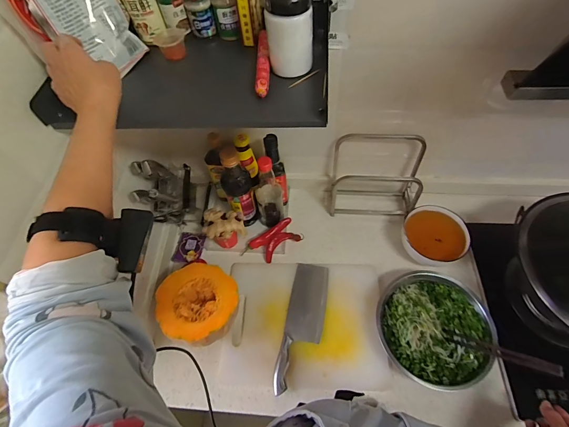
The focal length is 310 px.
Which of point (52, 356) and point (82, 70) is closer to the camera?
point (52, 356)

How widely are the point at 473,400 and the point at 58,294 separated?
0.797m

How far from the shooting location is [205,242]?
0.869 m

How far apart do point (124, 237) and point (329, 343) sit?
55.0cm

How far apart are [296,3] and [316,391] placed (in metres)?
0.714

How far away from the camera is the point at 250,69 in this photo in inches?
19.47

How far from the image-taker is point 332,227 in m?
0.874

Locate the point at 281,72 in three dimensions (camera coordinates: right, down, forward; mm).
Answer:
(-4, -207, 461)

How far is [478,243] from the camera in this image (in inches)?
31.74

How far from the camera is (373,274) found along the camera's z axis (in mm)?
782

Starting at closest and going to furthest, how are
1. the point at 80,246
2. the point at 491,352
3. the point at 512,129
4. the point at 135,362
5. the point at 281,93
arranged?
the point at 135,362 → the point at 80,246 → the point at 281,93 → the point at 491,352 → the point at 512,129

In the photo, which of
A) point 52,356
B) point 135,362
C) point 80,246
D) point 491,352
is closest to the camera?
point 52,356

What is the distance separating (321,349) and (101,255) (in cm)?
55.9

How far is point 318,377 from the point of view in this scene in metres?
0.693

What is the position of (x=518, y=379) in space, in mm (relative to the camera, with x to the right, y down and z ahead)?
(516, 366, 690)

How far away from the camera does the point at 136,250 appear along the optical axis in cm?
34.6

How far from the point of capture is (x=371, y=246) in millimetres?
856

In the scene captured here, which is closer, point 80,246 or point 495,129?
point 80,246

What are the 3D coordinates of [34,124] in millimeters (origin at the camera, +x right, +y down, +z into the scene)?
(-349, -124, 436)

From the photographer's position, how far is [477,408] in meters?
0.666

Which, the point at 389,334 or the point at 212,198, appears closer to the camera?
the point at 389,334

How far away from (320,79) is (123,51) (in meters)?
0.315

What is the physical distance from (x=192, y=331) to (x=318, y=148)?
55.6 cm
